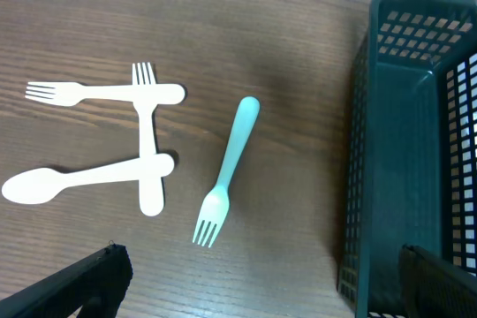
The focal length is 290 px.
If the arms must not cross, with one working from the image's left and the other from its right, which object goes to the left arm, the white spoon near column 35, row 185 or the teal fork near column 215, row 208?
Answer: the white spoon
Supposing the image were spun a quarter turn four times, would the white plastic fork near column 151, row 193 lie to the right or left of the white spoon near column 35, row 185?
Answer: right
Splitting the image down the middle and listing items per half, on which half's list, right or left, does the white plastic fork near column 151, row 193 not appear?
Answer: right
